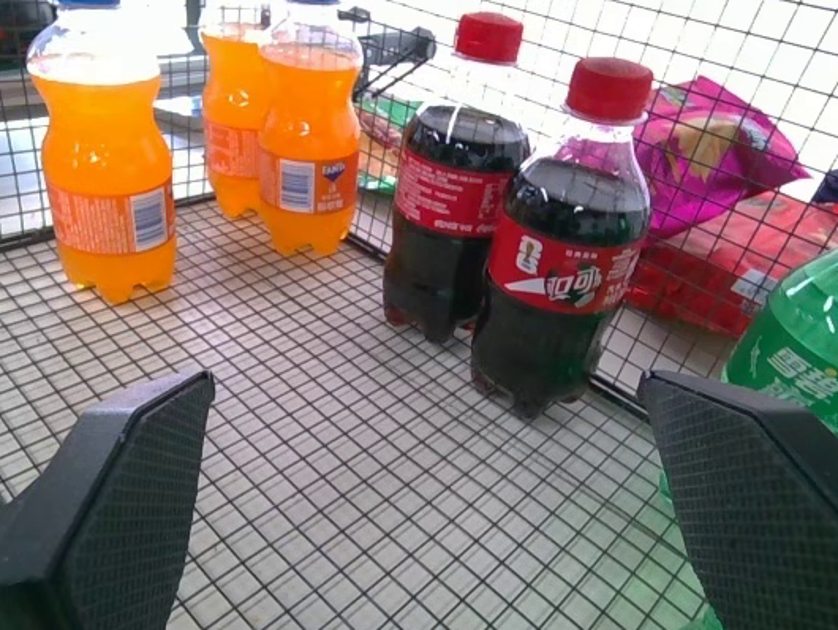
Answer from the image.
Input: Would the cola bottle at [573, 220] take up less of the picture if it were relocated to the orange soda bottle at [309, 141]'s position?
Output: Yes.
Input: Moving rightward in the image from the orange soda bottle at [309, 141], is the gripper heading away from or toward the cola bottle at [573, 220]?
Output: Toward.
